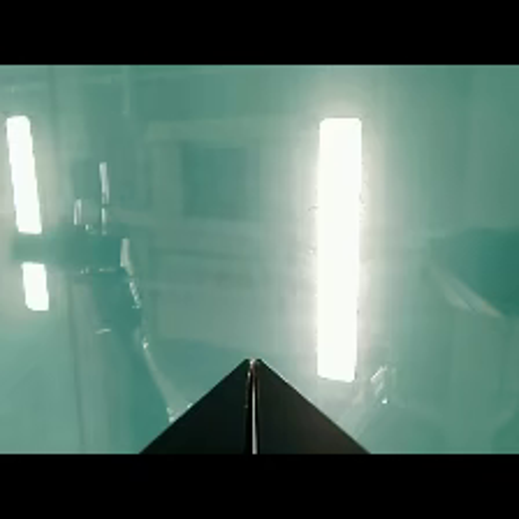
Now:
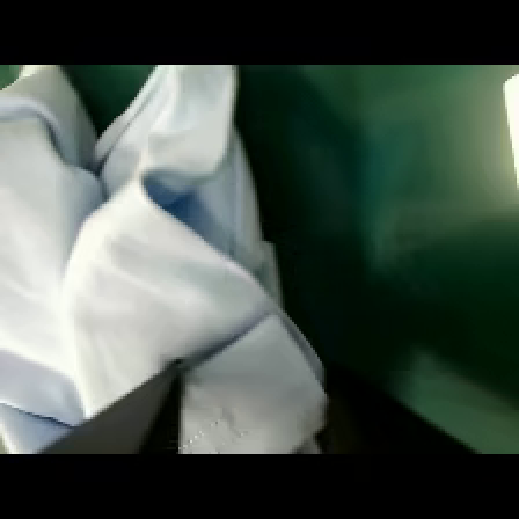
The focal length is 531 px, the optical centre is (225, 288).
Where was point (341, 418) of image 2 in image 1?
on the gripper
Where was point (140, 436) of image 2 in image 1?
on the gripper
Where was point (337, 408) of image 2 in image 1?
on the gripper
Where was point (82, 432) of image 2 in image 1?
on the gripper
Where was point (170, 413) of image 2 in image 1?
on the gripper
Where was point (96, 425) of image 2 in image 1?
on the gripper
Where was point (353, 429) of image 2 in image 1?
on the gripper
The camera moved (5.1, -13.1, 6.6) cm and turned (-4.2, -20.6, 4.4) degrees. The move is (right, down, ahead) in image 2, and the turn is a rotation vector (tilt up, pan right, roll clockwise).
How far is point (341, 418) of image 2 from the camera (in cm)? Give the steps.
Same point in image 1: it moves with the camera, so can't triangulate
Estimated depth ≈ 14.0 cm
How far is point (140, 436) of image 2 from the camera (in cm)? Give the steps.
Same point in image 1: it moves with the camera, so can't triangulate
Estimated depth ≈ 12.1 cm
